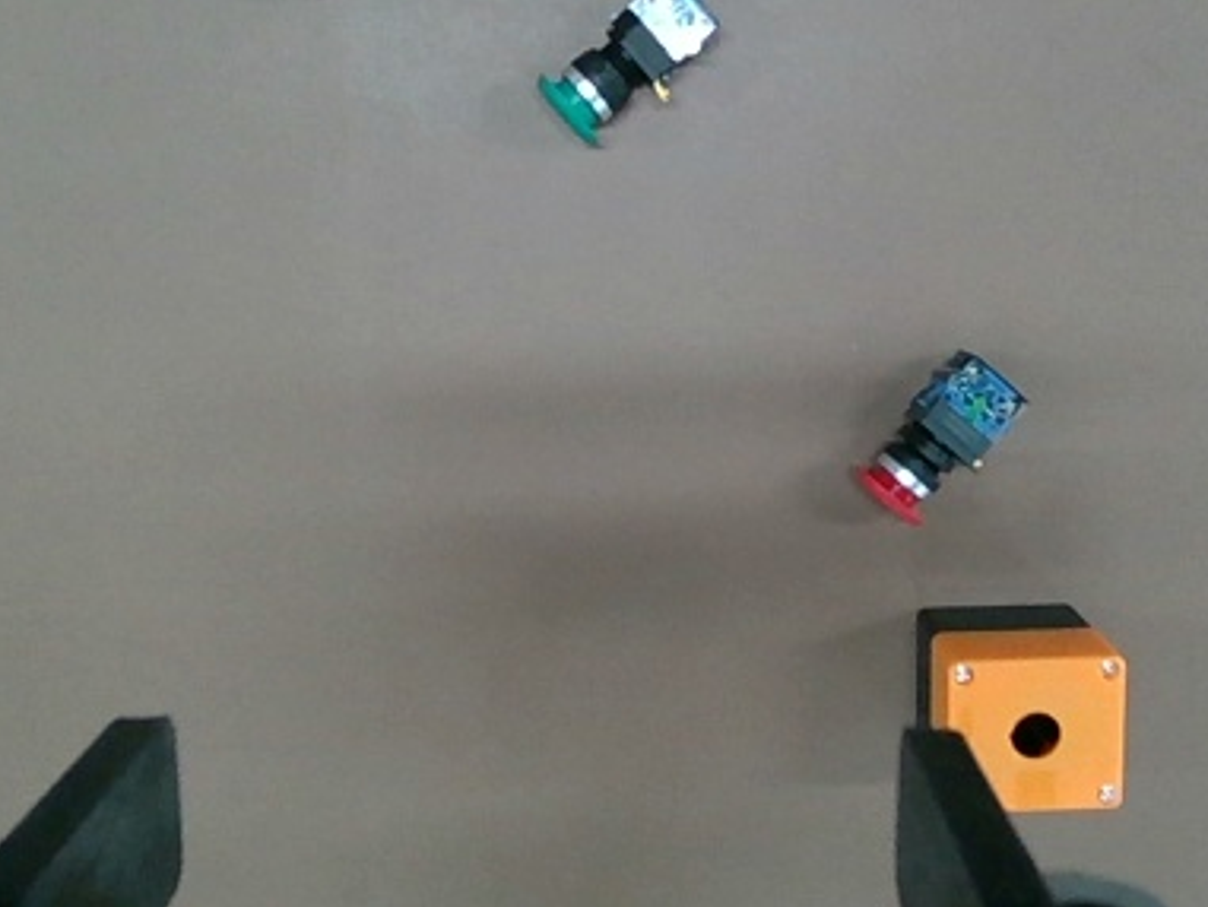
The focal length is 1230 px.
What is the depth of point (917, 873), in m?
0.139
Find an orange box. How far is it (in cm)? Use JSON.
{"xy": [1025, 680], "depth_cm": 52.6}
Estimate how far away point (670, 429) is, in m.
0.578
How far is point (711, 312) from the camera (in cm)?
57.1
